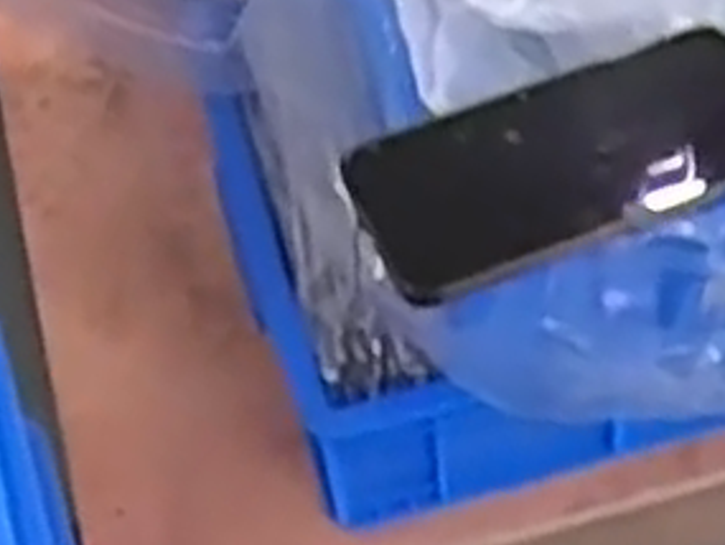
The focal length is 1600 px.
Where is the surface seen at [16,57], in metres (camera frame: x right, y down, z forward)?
(-0.222, -0.138, 1.041)

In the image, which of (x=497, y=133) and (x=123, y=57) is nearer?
(x=497, y=133)

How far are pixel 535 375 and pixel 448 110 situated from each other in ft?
0.37

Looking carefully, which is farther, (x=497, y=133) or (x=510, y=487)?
(x=510, y=487)

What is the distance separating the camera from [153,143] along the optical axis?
0.97 metres

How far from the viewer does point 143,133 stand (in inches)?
38.56

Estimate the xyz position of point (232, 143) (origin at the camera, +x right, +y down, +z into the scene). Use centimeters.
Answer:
(-6.7, -6.6, 83.3)

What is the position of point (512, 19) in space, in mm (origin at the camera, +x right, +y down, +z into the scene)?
(59, -100, 633)

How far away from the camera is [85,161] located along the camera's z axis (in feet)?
3.17

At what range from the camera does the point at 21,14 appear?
103.0 centimetres

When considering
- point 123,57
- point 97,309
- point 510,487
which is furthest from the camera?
point 123,57

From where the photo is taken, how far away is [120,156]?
969mm

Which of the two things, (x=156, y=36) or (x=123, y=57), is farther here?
(x=123, y=57)

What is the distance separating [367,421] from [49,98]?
364mm

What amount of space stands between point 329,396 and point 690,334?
190 mm

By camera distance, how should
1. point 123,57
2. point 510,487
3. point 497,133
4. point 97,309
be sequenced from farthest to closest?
point 123,57 → point 97,309 → point 510,487 → point 497,133

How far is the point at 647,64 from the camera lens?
61.7 cm

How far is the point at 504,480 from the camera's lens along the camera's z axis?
815 millimetres

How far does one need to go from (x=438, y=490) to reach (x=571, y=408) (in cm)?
17.8

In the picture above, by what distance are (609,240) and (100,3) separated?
439 millimetres

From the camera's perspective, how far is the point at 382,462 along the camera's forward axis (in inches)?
31.45

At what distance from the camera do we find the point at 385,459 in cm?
79.9

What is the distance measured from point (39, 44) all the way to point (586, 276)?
54.2 centimetres
